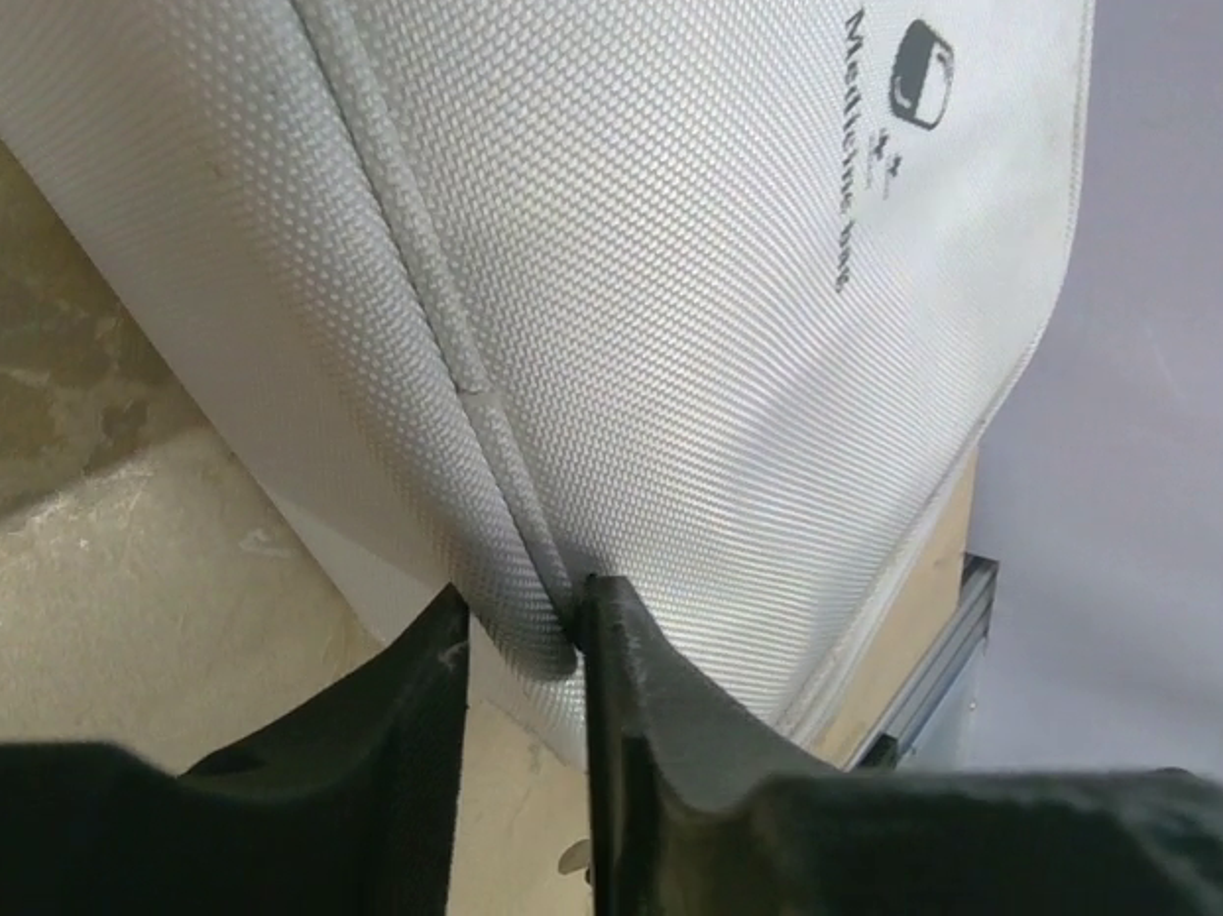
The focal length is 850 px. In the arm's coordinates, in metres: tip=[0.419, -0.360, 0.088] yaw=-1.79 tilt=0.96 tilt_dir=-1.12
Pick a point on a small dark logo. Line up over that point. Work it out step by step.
Small dark logo: pixel (925, 65)
Where the gripper would land: (542, 595)
Offset right in the picture ≈ 0.080 m
Offset up in the picture ≈ 0.092 m
Picture right, in the arm's axes = (cos(yaw), sin(yaw)) = (cos(-1.79), sin(-1.79)) = (-0.217, -0.976)
Picture up, in the arm's axes = (-sin(yaw), cos(yaw)) = (0.976, -0.217)
Move = offset right × picture right + offset up × picture up = 0.080 × (-0.217, -0.976) + 0.092 × (0.976, -0.217) = (0.072, -0.098) m
Goal = tip + move = (0.419, -0.360) + (0.072, -0.098) = (0.491, -0.458) m
Length of the move = √(0.072² + (-0.098)²) = 0.122 m
Lined up before the move (within 0.02 m)? 0.122 ≥ 0.02, so no
